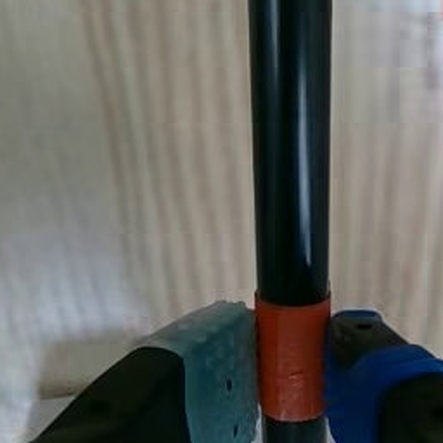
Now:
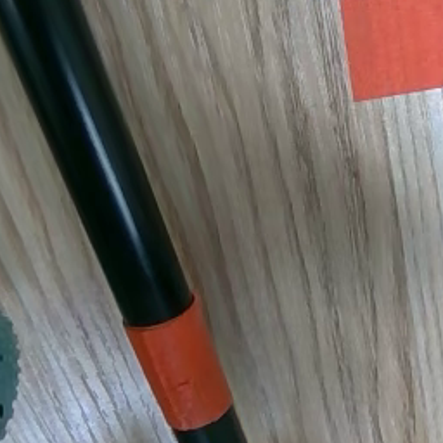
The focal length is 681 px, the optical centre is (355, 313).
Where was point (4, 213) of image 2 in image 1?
[138, 58]
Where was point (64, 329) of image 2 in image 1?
[161, 176]
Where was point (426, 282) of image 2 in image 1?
out of view
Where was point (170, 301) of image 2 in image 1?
moved
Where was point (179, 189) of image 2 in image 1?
hidden
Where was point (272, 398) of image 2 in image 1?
hidden
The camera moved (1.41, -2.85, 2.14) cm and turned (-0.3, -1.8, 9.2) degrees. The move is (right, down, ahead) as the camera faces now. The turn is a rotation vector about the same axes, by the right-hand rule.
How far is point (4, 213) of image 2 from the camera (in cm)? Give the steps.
Same point in image 1: (138, 58)
Lens distortion: too large to triangulate
Depth by eye ≈ 12.1 cm
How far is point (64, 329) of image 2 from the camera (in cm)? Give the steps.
Same point in image 1: (161, 176)
Lens distortion: small
Corrected for the turn = (161, 176) rotated by (0.3, 1.8, -9.2) degrees = (164, 204)
Parallax in y = 204 − 329 = -125 px
Pixels from centre = 204 − 313 = -109 px
Depth = (focal length × move down − pixels from centre × move ahead) / parallax = (681 × (-2.85) − (-109) × 2.14) / (-125) = (-1940.85 − (-233.26)) / (-125) = -1707.59 / (-125) = 13.7 cm
